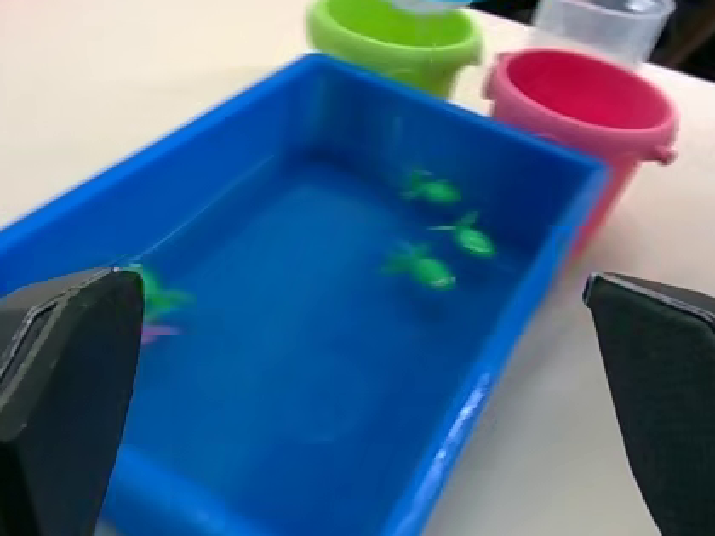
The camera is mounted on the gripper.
- Which has the lower depth value, the point at x=97, y=313 or the point at x=334, y=17?
- the point at x=97, y=313
- Of the point at x=668, y=337 and the point at x=232, y=225, which has the smaller depth?
- the point at x=668, y=337
- How far back is the point at x=588, y=232 relative to the point at x=608, y=296, as seen by the camera?
- 29.7 cm
- Could you work out the distance between the point at x=588, y=232 and the point at x=334, y=17?
- 20.6 cm
- I want to know how far the point at x=222, y=123 is from the camera.
- 33.0 cm
- I'm wondering how far the point at x=232, y=225 is from the point at x=668, y=337.
- 31.2 cm
- how far between the point at x=608, y=296 and the point at x=222, y=123
- 26.7 cm
